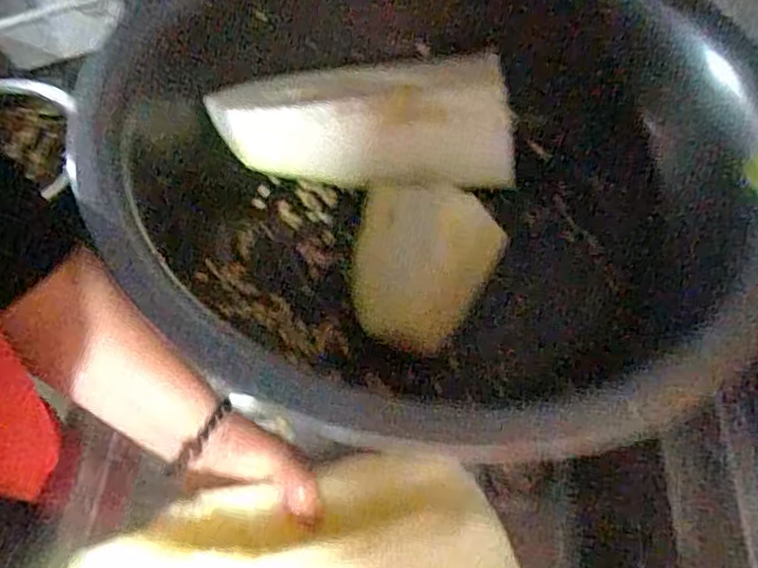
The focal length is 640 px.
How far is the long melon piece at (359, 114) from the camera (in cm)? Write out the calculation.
Endpoints: (217, 134), (512, 114)
Physical size ≈ 27.1 cm
Size in the image = sqrt((512 - 217)^2 + (134 - 114)^2) = 296 px
Distance from the camera = focal length * physical size / size in the image = 640 * 27.1 / 296 = 58.6 cm
